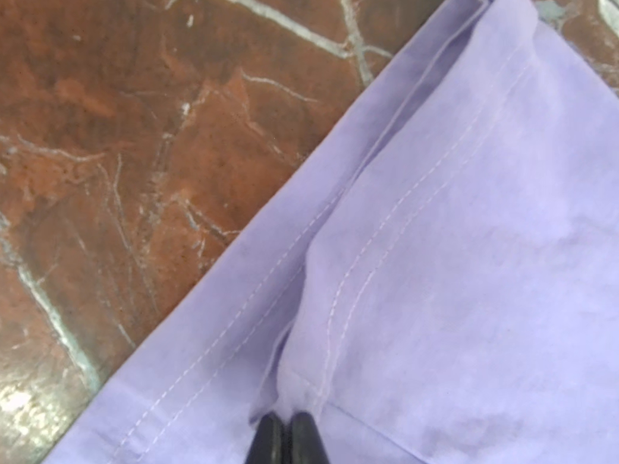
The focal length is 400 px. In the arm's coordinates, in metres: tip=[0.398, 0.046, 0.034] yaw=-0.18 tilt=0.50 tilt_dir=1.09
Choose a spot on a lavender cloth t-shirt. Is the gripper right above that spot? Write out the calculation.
Lavender cloth t-shirt: at (575, 384)
Going straight down, the gripper lands at: (270, 399)
Gap right in the image ~ 0.093 m
Gap up in the image ~ 0.001 m
Image right, in the arm's axes = (cos(yaw), sin(yaw)) = (cos(-0.18), sin(-0.18)) = (0.984, -0.179)
Image up, in the arm's axes = (-sin(yaw), cos(yaw)) = (0.179, 0.984)
Move = gap right * image right + gap up * image up = 0.093 * (0.984, -0.179) + 0.001 * (0.179, 0.984) = (0.092, -0.016) m
Goal = tip + move = (0.398, 0.046) + (0.092, -0.016) = (0.490, 0.030) m
Distance to move = sqrt(0.092**2 + (-0.016)**2) = 0.093 m
Lined up (within 0.02 m)? 0.093 >= 0.02, so no
